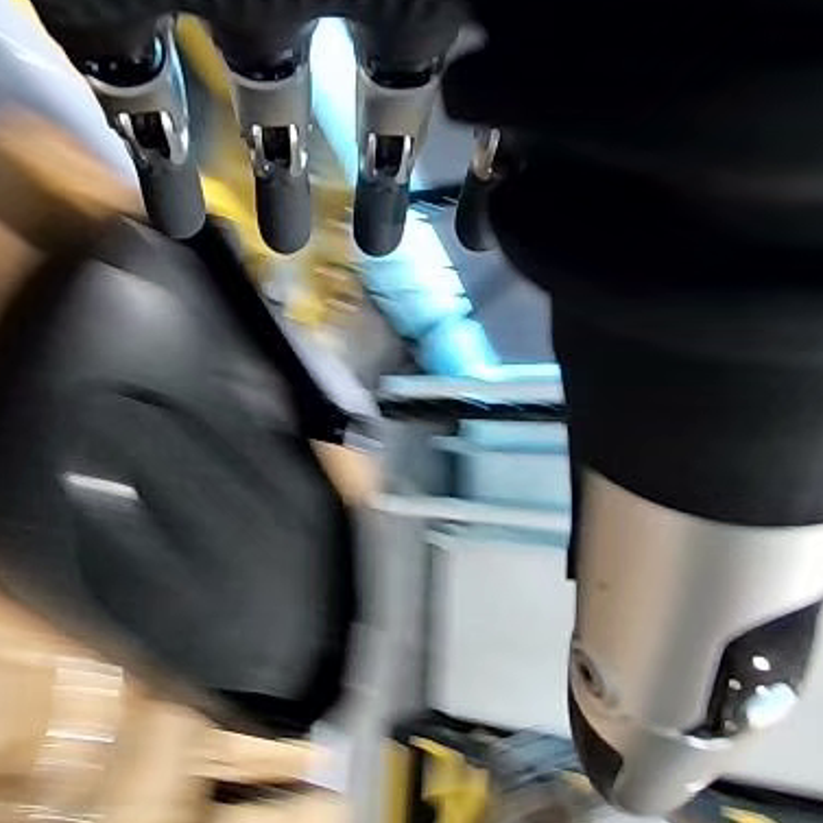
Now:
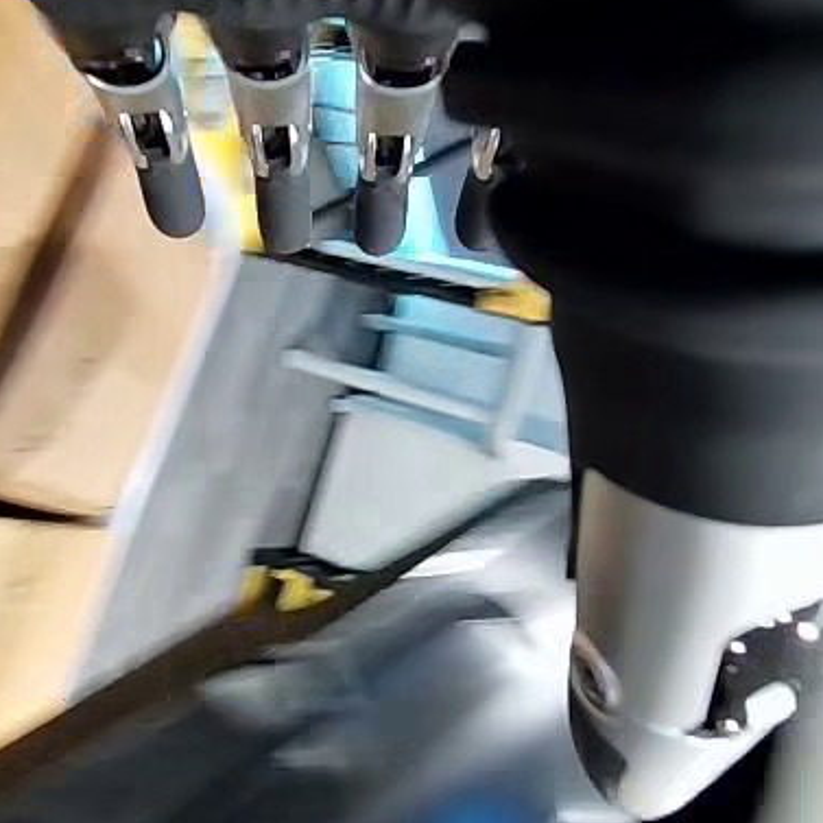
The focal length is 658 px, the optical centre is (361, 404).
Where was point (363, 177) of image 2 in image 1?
on the gripper
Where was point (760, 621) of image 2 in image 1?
on the gripper
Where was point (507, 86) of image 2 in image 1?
on the gripper
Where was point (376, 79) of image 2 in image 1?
on the gripper
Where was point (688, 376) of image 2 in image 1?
on the gripper
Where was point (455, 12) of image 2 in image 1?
on the gripper
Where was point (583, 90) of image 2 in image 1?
on the gripper
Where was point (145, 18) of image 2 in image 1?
on the gripper
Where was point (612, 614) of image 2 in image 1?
on the gripper
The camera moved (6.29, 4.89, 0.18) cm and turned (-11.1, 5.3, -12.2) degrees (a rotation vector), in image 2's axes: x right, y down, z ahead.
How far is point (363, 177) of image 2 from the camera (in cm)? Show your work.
In image 1: it moves with the camera, so can't triangulate
Depth ≈ 16.9 cm
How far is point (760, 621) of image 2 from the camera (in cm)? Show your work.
In image 1: it moves with the camera, so can't triangulate
Depth ≈ 8.2 cm
